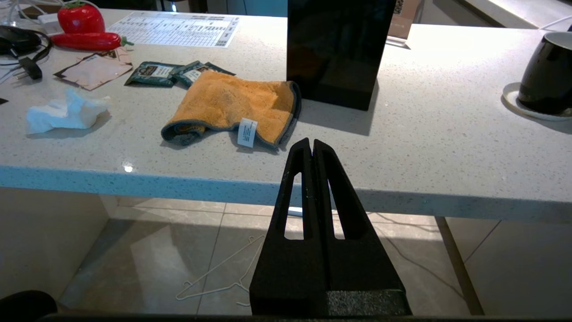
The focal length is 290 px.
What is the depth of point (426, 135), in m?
0.416
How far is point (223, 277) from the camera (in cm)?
111.4
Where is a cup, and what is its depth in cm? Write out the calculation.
Pixel: (548, 74)
Opposite edges: (544, 35), (544, 113)
Apparent span = 113 - 35 = 78 px
Physical span ≈ 11.4 cm
Distance from the camera = focal length × physical span / apparent span = 290 × 11.4 / 78 = 42.4 cm
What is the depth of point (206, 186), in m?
0.349
